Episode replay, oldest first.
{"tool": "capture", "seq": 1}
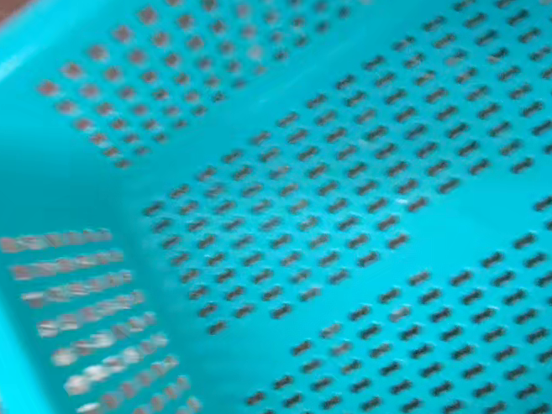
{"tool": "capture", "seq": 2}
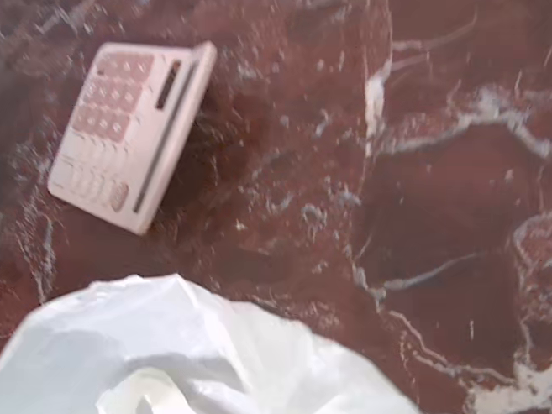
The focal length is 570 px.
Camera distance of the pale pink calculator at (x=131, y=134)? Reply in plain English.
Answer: I'd say 15.3 in.
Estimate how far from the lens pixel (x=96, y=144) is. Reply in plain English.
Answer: I'd say 16.1 in.
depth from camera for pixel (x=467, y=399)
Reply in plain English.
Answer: 11.0 in or so.
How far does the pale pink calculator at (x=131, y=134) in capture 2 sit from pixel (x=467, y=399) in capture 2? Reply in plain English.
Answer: I'd say 10.1 in.
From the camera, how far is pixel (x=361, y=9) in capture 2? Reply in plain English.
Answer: I'd estimate 14.5 in.
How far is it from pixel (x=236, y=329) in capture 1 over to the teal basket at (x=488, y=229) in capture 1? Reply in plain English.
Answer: Straight line: 4.8 in.
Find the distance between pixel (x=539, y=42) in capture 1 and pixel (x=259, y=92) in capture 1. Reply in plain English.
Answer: 4.9 in or so.
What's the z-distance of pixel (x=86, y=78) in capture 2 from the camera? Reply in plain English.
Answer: It's about 18.3 in away.
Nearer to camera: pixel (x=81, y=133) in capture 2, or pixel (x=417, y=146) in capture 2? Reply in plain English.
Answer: I'd say pixel (x=417, y=146) in capture 2.
